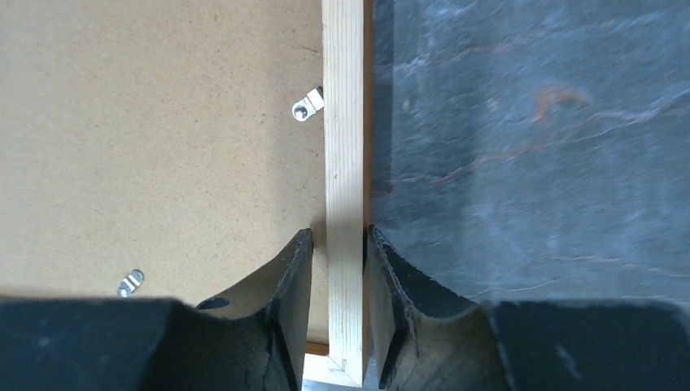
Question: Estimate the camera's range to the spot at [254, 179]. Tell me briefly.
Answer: Seen from the camera, the spot at [254, 179] lies at a depth of 6.2 inches.

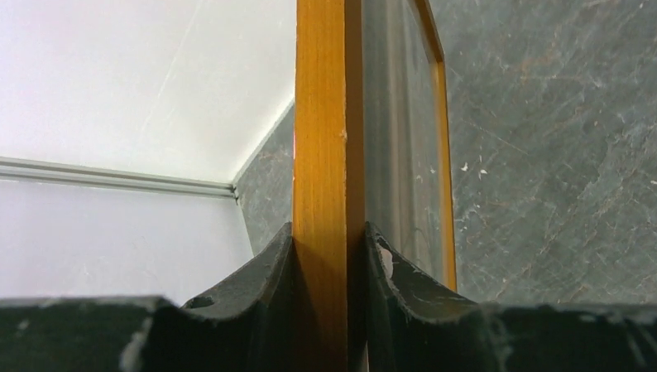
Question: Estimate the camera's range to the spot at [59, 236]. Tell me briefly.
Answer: Seen from the camera, the spot at [59, 236] lies at a depth of 26.0 inches.

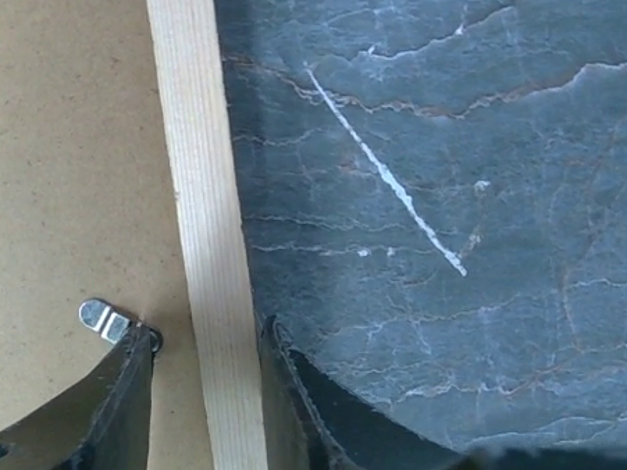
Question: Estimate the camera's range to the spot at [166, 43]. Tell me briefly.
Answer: Seen from the camera, the spot at [166, 43] lies at a depth of 5.6 inches.

